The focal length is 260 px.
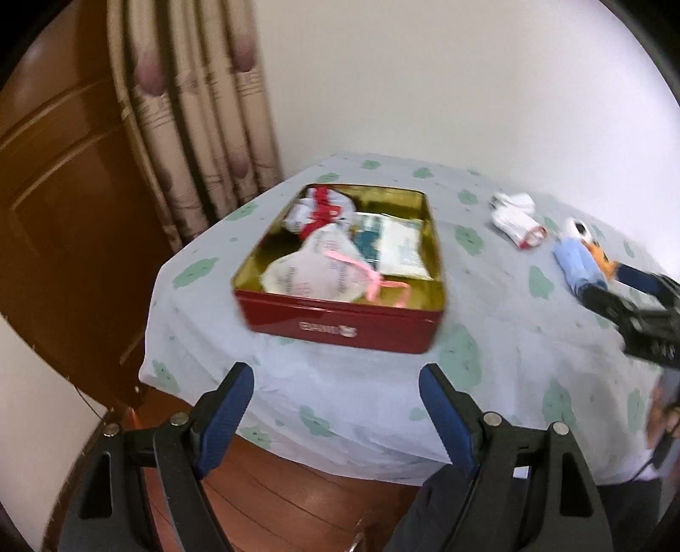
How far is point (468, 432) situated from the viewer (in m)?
0.064

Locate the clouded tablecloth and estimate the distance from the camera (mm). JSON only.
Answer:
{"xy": [488, 306], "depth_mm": 251}

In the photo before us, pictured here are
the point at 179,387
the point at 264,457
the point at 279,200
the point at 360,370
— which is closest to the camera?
the point at 360,370

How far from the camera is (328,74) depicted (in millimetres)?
518

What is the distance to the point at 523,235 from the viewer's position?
0.311 m

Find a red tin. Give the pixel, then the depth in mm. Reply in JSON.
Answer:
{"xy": [340, 327], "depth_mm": 208}

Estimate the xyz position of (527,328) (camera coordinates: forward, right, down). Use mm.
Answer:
(226, 210, 40)

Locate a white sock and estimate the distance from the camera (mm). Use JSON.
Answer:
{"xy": [516, 219], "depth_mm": 324}

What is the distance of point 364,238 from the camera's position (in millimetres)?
290

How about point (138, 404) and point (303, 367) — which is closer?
point (303, 367)

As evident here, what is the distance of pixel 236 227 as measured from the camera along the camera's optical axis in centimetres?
37.9

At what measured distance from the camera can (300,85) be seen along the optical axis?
1.878 feet

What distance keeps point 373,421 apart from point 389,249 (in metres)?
0.174

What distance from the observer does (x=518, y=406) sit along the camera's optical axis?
0.556 ft

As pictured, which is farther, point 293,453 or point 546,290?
point 293,453

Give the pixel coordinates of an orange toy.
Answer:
(601, 257)

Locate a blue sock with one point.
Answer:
(578, 266)

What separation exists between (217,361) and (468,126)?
680mm

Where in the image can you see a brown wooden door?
(63,212)

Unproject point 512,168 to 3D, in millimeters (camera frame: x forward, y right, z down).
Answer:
(475, 433, -300)

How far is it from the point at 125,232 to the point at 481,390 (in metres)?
0.886

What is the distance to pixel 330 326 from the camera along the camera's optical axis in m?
0.209

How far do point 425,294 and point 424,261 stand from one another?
0.041 m
